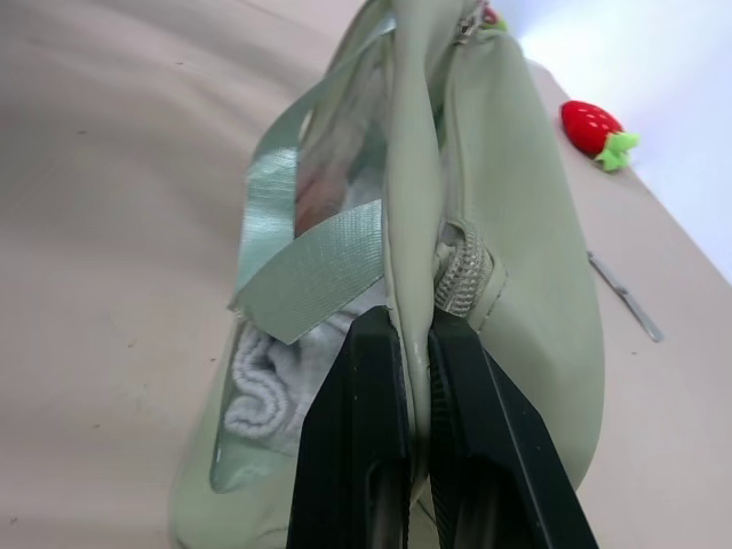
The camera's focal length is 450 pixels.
Would point column 455, row 284 be farther from the viewpoint than point column 517, row 85? Return JSON.
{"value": false}
When you look at this photo, can you tell me which of the two, point column 192, row 397 or point column 551, row 227, is positioned farther away from the camera that took it? Return JSON.
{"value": "point column 192, row 397"}
ok so point column 224, row 77 and point column 480, row 39, which one is further away from the camera in this shot
Return JSON.
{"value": "point column 224, row 77"}
